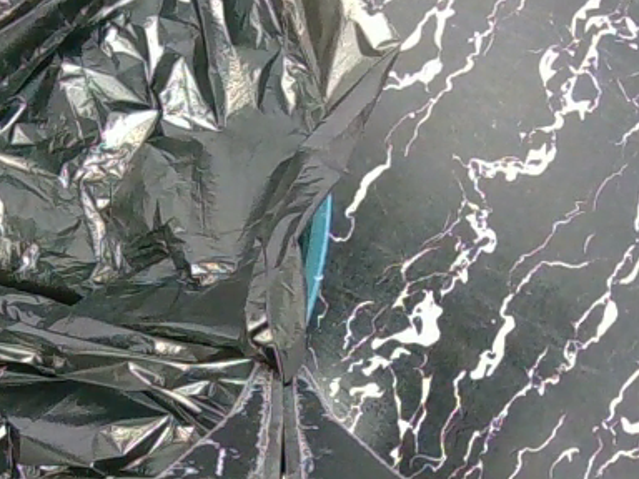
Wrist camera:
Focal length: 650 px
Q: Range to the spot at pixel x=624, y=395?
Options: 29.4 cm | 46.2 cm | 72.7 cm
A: 46.2 cm
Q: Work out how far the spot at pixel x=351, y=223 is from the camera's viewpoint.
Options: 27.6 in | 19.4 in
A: 19.4 in
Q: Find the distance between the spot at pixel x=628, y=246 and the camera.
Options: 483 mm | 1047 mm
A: 483 mm
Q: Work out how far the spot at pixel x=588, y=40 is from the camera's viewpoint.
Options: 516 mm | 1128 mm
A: 516 mm
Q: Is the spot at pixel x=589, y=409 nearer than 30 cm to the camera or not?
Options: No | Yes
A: No
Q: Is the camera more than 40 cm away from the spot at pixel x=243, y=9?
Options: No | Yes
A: No
